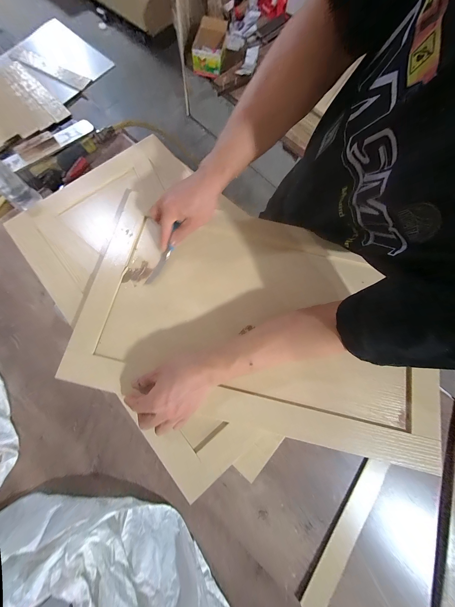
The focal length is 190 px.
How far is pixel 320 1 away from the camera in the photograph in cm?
19.2

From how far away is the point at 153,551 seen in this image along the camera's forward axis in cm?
33.1

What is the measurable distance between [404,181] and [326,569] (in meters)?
0.585

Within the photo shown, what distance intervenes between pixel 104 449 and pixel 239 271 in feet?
1.460

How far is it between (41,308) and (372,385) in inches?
27.40

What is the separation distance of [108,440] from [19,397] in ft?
0.661

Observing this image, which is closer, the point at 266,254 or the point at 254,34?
the point at 266,254

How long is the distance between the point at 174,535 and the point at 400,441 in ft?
1.384

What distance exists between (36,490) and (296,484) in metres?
0.492

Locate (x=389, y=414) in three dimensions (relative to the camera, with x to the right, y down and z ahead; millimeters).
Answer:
(270, 185, 320)

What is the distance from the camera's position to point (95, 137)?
528 millimetres

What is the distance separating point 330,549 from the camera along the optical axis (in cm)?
34.4

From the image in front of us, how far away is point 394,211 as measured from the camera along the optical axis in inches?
7.97

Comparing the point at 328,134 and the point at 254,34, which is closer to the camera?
the point at 328,134

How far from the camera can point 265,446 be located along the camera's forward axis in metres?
0.322

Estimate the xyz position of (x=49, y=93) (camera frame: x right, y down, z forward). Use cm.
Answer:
(-53.8, -63.4, 57.9)

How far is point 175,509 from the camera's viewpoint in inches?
14.03

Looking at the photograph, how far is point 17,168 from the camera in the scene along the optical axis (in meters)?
0.475

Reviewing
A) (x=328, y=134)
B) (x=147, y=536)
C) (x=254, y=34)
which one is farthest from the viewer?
(x=254, y=34)

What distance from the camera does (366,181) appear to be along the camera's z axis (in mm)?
231

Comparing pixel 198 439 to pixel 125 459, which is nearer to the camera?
pixel 198 439

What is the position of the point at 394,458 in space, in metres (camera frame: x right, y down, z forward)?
(0.261, 0.242, 0.300)

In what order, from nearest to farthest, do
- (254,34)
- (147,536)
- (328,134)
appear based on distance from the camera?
(328,134), (147,536), (254,34)
